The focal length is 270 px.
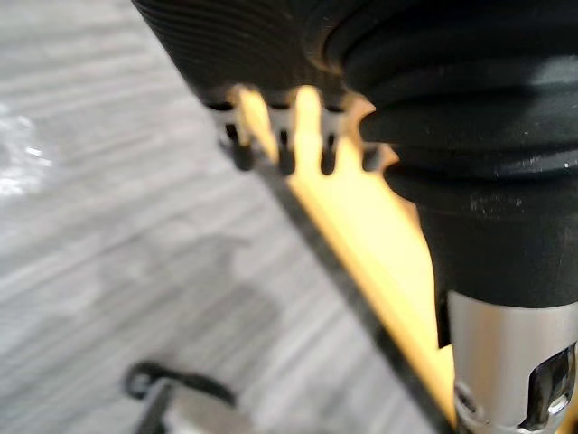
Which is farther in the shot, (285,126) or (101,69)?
(101,69)

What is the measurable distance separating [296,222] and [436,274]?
0.573 meters

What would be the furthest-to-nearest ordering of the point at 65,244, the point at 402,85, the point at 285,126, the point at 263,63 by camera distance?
the point at 65,244, the point at 285,126, the point at 263,63, the point at 402,85

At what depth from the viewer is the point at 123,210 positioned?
19.80 inches

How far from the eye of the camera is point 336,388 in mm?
564

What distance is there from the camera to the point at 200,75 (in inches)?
3.76

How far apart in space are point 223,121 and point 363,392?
63.3cm

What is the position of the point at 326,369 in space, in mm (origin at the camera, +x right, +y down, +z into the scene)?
(58, 300, 567)

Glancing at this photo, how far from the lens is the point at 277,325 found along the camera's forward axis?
55.4 cm

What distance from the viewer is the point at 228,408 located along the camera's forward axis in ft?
1.526

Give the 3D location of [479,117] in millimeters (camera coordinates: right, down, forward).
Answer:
(32, -19, 48)

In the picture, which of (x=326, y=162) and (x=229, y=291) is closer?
(x=326, y=162)

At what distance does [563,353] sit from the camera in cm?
6.4

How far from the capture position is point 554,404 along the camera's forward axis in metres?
0.090

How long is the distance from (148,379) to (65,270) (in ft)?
0.725

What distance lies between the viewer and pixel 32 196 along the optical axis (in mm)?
451

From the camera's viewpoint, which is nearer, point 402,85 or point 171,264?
point 402,85

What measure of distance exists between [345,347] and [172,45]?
62.9 cm

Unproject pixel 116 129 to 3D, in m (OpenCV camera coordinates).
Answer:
(-0.365, -0.190, 0.544)

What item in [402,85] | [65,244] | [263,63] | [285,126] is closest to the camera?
[402,85]

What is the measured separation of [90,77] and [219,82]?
2.150 feet

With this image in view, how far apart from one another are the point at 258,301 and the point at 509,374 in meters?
0.507

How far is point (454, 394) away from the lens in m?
0.149
